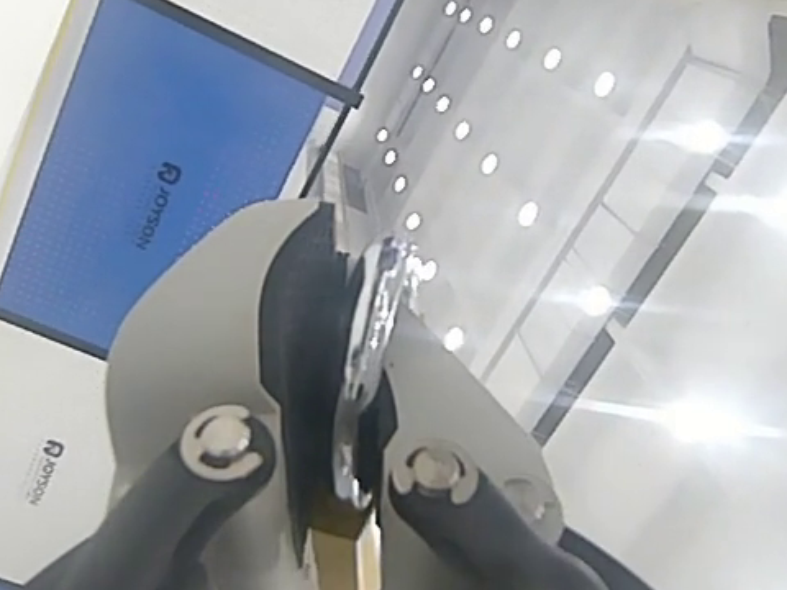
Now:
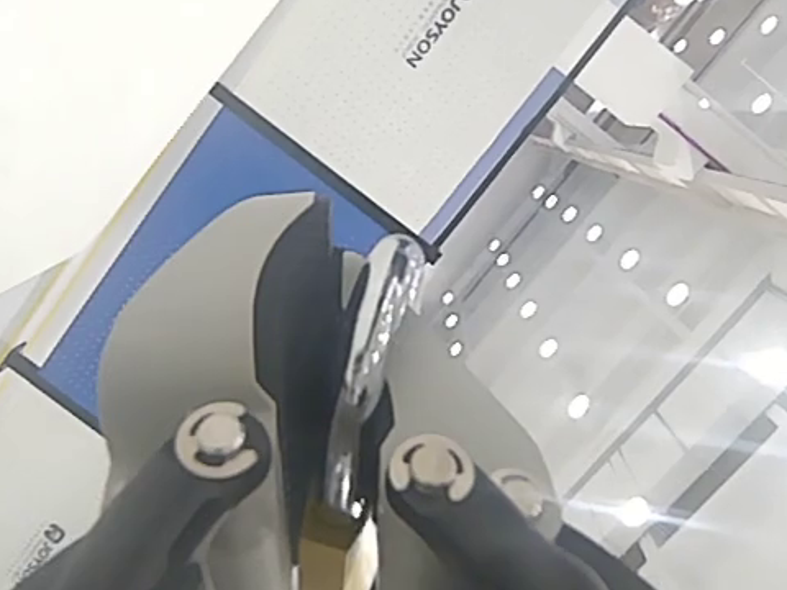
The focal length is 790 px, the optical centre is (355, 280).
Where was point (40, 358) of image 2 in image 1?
out of view
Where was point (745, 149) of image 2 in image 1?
out of view
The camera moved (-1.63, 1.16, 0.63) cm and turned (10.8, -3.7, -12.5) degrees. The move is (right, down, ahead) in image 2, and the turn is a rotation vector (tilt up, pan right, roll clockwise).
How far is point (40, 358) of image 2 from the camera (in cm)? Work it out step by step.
In image 1: out of view, so can't triangulate
Depth ≈ 387.6 cm
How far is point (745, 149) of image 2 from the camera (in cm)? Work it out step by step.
In image 1: out of view, so can't triangulate
Depth ≈ 625.7 cm
